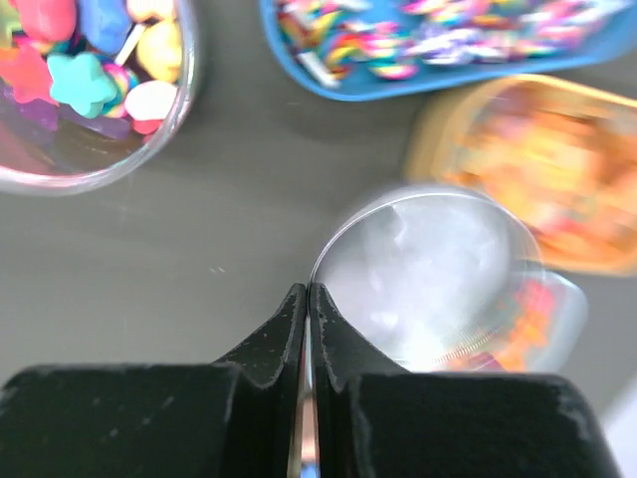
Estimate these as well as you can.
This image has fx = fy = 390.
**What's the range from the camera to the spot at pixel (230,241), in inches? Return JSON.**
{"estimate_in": 9.5}

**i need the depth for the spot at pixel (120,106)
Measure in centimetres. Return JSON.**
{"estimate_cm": 16.3}

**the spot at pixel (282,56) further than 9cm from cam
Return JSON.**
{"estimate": true}

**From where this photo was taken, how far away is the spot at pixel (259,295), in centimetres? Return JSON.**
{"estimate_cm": 26.2}

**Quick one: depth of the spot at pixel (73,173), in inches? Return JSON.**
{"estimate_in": 8.0}

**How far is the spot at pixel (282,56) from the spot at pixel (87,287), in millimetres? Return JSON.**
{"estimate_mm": 178}

